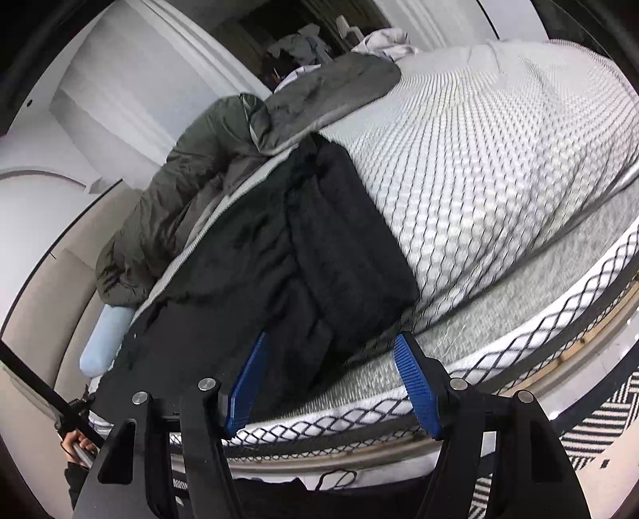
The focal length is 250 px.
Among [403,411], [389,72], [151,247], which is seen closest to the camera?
[403,411]

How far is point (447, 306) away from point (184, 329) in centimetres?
28.4

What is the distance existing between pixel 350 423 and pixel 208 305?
0.192m

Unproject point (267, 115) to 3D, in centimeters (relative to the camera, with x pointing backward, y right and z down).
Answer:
(-77.3, -23.5, -60.0)

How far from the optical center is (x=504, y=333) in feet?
0.478

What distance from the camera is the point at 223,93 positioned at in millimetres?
1483

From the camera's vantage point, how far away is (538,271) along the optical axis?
0.489ft

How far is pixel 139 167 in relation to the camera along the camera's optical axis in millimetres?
1768

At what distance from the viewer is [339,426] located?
0.142 m

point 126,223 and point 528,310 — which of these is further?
point 126,223

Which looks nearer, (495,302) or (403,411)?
(403,411)

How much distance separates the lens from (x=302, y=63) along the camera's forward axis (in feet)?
8.578

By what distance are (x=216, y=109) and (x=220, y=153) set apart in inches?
7.41

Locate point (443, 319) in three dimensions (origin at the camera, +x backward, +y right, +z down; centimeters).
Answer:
(-18.7, 9.6, 4.0)

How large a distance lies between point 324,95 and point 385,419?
0.896 meters

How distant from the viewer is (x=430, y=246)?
0.153m

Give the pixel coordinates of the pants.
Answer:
(319,255)

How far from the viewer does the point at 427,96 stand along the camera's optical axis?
281mm
